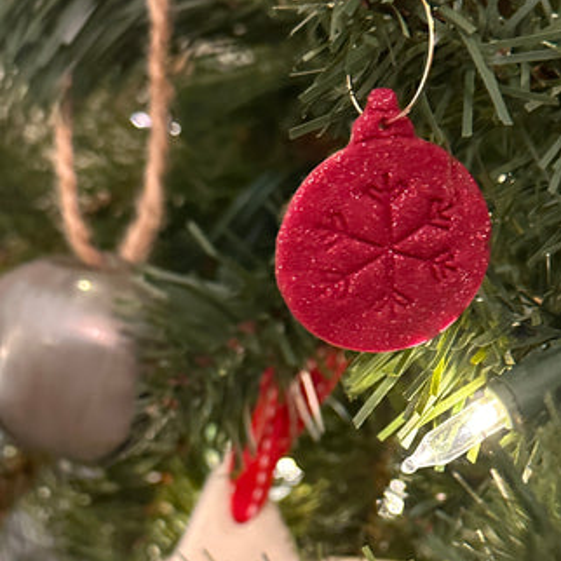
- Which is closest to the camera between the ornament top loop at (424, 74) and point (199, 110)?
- The ornament top loop at (424, 74), I think.
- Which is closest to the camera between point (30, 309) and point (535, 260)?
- Point (535, 260), I think.
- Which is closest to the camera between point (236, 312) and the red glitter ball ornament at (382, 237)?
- The red glitter ball ornament at (382, 237), I think.
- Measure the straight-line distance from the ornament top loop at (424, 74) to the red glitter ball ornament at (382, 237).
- roughly 2.6 cm
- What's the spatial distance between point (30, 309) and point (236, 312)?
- roughly 4.7 cm
